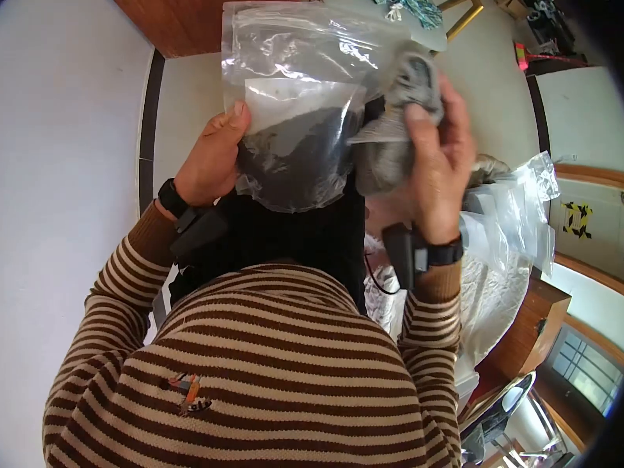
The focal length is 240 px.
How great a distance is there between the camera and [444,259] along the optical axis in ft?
0.750

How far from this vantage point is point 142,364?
13.1cm

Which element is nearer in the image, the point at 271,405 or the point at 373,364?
the point at 271,405

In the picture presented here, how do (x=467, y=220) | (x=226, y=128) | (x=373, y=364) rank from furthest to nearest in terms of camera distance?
(x=467, y=220) > (x=226, y=128) > (x=373, y=364)

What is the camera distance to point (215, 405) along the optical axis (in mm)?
121

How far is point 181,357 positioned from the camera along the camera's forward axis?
0.482ft

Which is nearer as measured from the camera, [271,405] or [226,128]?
[271,405]

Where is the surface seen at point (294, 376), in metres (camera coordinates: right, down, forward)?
(-0.011, 0.115, 0.169)

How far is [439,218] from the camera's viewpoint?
0.694 feet

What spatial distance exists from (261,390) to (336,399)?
6.4 cm

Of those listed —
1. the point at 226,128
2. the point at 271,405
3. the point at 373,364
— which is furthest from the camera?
the point at 226,128

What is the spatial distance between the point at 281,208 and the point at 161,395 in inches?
9.85

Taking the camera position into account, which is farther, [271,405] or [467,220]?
[467,220]

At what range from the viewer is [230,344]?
0.168 meters

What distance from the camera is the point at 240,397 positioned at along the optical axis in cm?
13.8

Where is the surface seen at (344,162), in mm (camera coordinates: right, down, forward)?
(41, -88, 287)

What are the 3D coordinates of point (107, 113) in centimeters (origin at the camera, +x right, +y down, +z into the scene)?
(-68.9, -43.7, 52.3)

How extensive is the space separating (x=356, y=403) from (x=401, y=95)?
26.2 cm

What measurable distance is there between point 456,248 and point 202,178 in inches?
10.97

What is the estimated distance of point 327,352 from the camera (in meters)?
0.193

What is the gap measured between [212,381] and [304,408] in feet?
0.242

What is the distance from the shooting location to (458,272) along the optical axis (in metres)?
0.241

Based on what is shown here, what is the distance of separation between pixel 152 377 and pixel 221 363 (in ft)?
0.190
